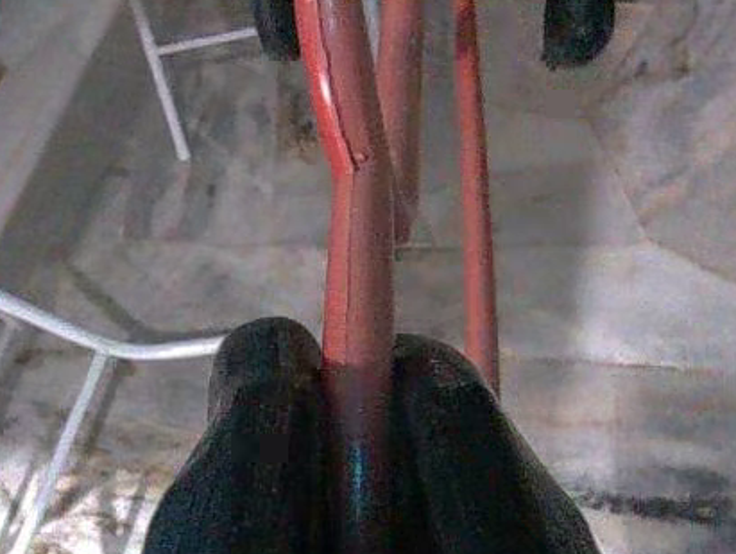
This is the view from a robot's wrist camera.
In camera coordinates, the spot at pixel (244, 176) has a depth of 119.2 centimeters.
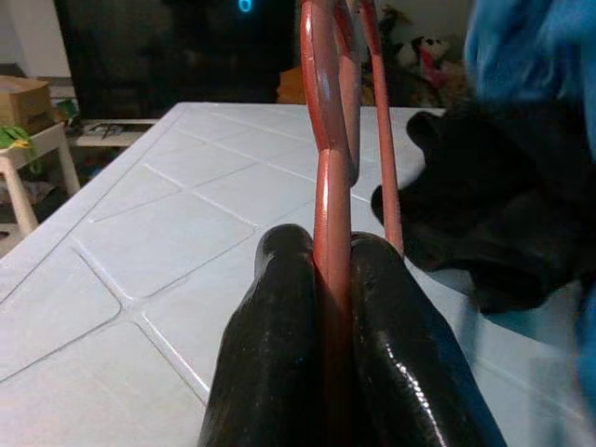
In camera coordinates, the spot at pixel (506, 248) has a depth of 20.9 centimeters.
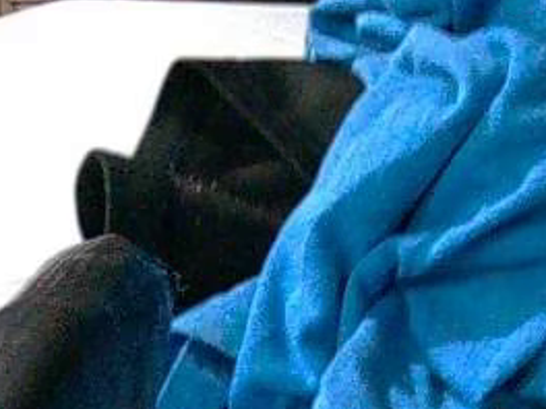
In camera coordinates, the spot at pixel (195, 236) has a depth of 23.0 centimeters.
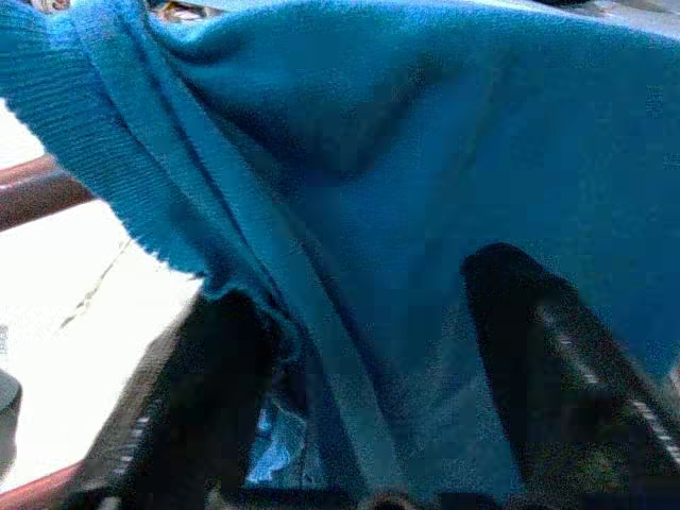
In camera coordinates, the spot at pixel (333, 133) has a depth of 7.4 centimeters.
